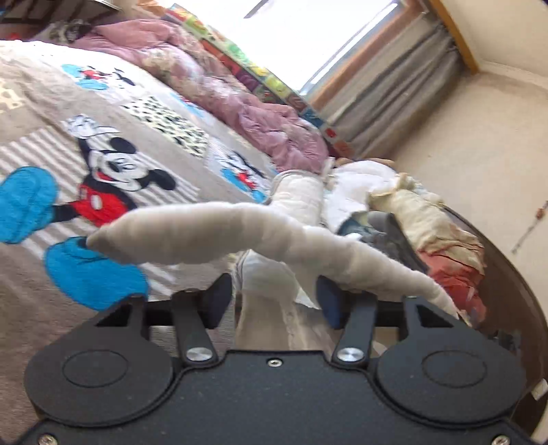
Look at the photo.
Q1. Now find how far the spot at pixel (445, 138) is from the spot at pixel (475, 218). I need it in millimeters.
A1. 758 millimeters.

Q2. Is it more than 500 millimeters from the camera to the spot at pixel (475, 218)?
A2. Yes.

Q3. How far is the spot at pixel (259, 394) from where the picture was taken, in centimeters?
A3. 4.7 centimeters.

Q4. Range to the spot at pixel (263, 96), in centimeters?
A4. 155.7 centimeters.

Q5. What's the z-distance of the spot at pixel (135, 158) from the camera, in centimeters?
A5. 40.1 centimeters.

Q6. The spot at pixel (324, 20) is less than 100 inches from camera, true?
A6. Yes.

